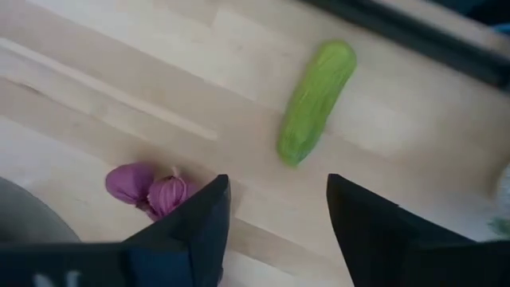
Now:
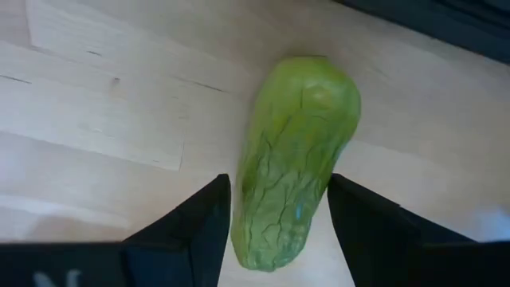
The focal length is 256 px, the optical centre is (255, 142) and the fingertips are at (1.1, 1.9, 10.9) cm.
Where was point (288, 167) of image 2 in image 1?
[317, 86]
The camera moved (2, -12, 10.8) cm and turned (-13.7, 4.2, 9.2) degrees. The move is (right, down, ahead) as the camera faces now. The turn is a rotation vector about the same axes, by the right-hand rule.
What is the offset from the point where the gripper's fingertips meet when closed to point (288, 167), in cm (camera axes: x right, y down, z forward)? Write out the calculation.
Match in image 1: (317, 86)
Lens distortion: small
Corrected for the turn = (317, 86) rotated by (13.7, -4.2, -9.2) degrees = (287, 10)
Parallax in y = 10 - 167 = -157 px
Pixels from centre = 10 - 142 = -132 px
Depth = (focal length × move down - pixels from centre × move ahead) / parallax = (256 × (-12) - (-132) × 10.8) / (-157) = (-3072 - (-1425.6)) / (-157) = -1646.4 / (-157) = 10.5 cm
Right of the camera = (x - centre x) × depth / focal length = (288 - 255) × 10.5 / 256 = 1.4 cm
Down from the camera = (y - centre y) × depth / focal length = (167 - 142) × 10.5 / 256 = 1.0 cm
From the fingertips = (right, down, depth) - fingertips = (1.4, 1.0, 10.5) - (1.1, 1.9, 10.9) = (0.3, -0.9, -0.4) cm
If I closed now, would that point be between the fingertips? yes
